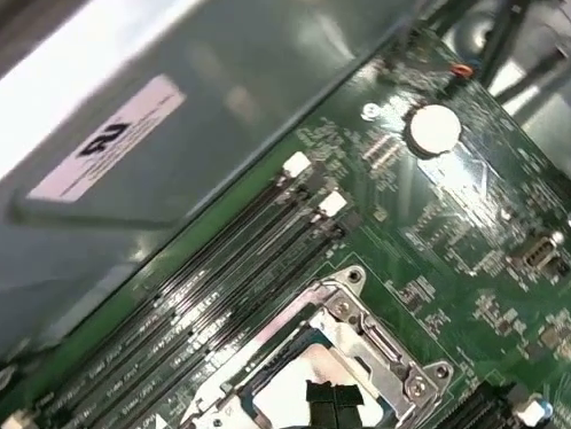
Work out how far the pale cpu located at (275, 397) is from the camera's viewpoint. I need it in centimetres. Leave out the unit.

18.3

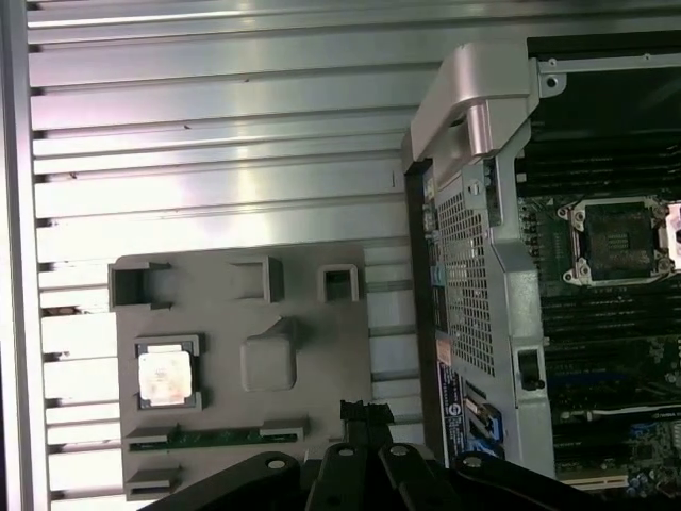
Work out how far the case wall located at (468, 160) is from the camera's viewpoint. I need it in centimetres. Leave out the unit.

24.1

